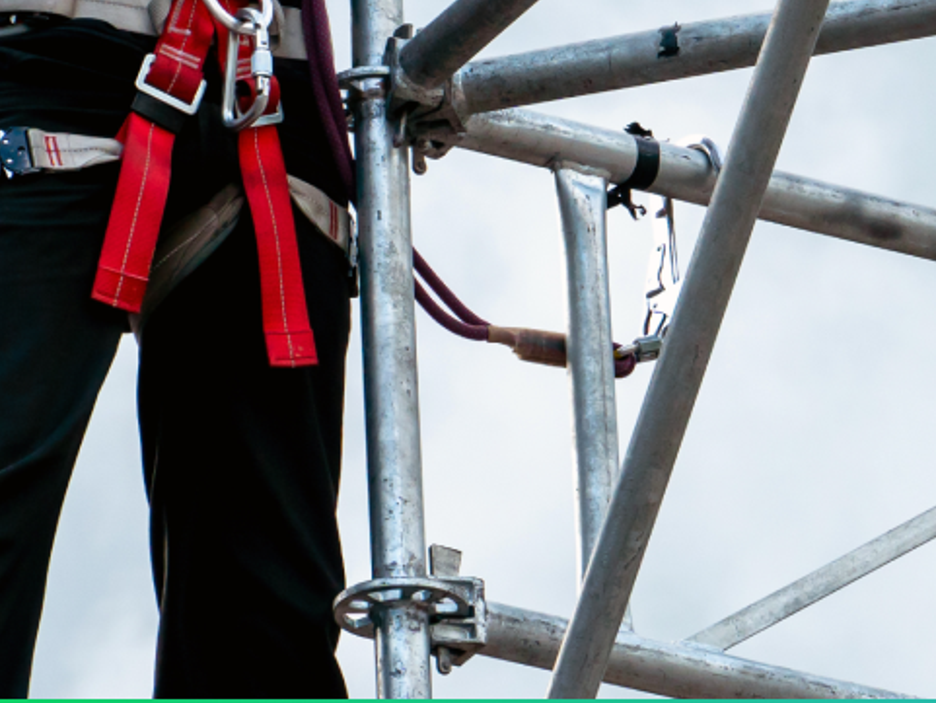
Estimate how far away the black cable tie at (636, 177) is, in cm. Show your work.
Endpoints: (638, 122), (610, 209)
Real size: about 19.2 cm
Size in pixels = sqrt((638 - 610)^2 + (209 - 122)^2) = 91 px
Focal length: about 7140 px
Depth = focal length * real size / size in pixels = 7140 * 19.2 / 91 = 1506.5 cm
